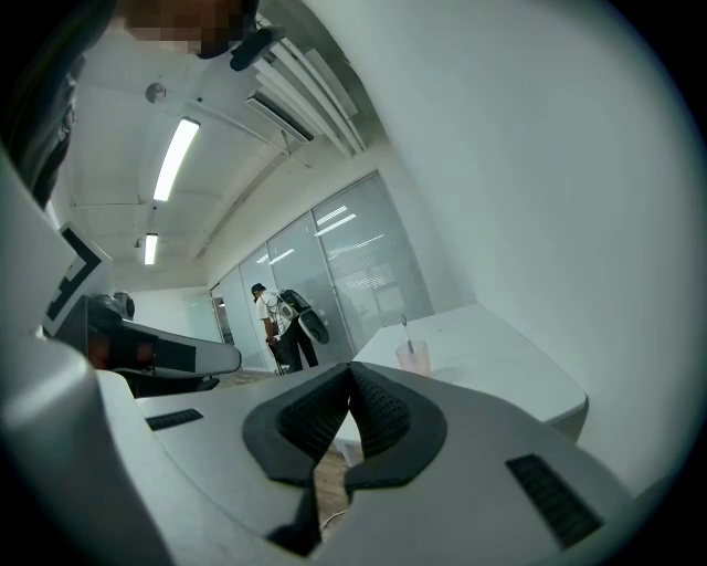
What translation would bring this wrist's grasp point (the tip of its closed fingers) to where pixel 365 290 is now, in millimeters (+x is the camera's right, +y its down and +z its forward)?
(177, 85, 1941)

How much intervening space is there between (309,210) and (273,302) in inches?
55.88

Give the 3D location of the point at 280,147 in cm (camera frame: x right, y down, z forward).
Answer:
(-100.2, -185.2, 188.3)

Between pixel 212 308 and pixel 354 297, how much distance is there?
4537 mm

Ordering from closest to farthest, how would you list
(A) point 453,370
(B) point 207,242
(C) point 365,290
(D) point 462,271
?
(A) point 453,370 < (D) point 462,271 < (C) point 365,290 < (B) point 207,242

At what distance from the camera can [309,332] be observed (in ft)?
5.706

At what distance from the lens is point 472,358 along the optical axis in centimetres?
36.7

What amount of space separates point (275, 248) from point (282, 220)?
483 mm

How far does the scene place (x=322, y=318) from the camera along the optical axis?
7.690ft

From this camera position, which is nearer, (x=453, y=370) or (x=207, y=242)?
(x=453, y=370)

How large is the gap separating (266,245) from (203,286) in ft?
10.240

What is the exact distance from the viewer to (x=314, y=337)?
1.735 m

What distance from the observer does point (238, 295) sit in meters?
3.268

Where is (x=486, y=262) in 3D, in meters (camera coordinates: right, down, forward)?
(0.518, -0.063, 0.534)

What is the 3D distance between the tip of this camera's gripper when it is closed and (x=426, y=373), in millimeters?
356

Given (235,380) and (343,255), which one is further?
(235,380)

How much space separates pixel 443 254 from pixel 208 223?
14.775 ft

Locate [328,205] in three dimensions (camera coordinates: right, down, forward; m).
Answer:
(-0.320, -1.045, 2.228)

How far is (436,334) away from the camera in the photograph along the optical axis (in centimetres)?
62.9

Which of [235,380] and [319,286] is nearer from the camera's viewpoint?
[319,286]

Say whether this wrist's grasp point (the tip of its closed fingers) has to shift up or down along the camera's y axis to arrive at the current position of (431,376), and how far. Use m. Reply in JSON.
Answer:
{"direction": "down", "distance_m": 0.200}

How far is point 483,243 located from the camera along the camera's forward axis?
0.507m

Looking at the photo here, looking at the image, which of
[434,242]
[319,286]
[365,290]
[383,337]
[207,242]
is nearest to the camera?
[383,337]

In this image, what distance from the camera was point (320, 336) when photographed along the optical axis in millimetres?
1815

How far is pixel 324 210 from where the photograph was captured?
7.432 ft

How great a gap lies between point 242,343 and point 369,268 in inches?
135.98

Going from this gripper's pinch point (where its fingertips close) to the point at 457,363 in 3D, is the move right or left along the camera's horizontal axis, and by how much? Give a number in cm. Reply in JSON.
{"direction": "right", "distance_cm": 29.5}
